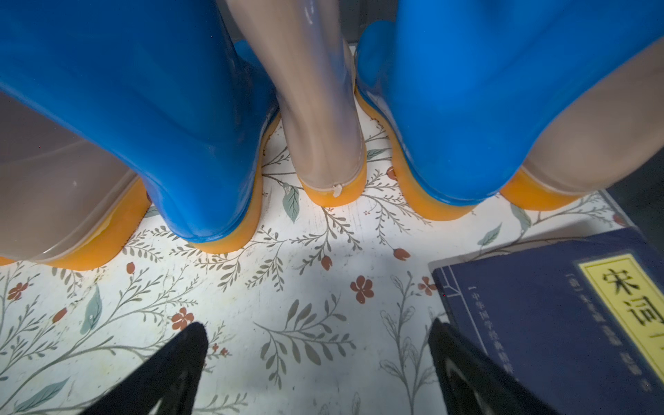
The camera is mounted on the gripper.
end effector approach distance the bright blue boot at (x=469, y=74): 7 cm
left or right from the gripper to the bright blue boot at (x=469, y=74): Right
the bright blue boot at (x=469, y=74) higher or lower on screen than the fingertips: Higher
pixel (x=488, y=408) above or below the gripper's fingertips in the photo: Below
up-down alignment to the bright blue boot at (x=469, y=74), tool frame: 9 cm up
